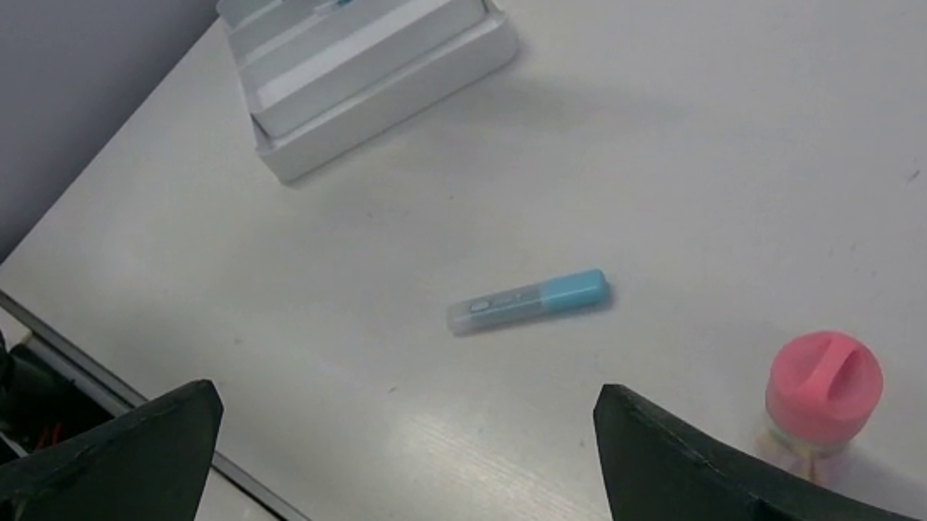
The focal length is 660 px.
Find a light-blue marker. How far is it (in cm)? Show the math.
Location: (580, 290)
Endpoints: (449, 319), (607, 284)
Apparent size = √((607 − 449)² + (319 − 284)²) = 162 px
Physical size ≈ 11.9 cm
Depth = focal length × physical size ÷ apparent size = 660 × 11.9 ÷ 162 = 48.5 cm
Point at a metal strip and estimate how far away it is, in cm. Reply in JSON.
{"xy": [101, 385], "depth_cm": 60.7}
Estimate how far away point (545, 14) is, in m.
0.643
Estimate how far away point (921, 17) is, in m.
0.490
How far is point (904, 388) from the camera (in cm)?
37.2
